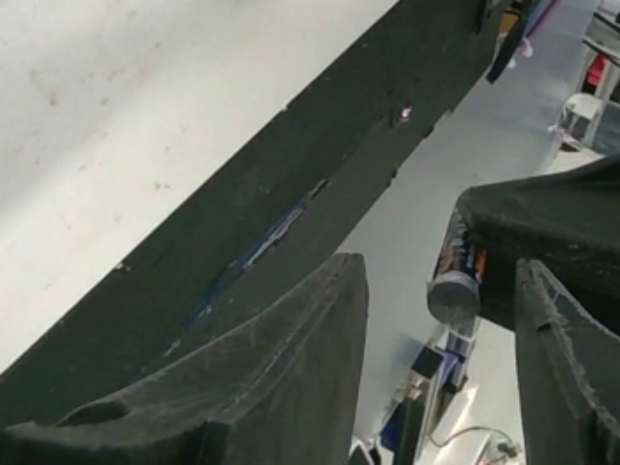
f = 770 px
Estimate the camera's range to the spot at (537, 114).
It's about 76.9 cm away.
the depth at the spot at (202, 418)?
It's roughly 7.6 cm from the lens.
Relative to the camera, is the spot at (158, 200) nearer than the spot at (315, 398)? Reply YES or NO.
NO
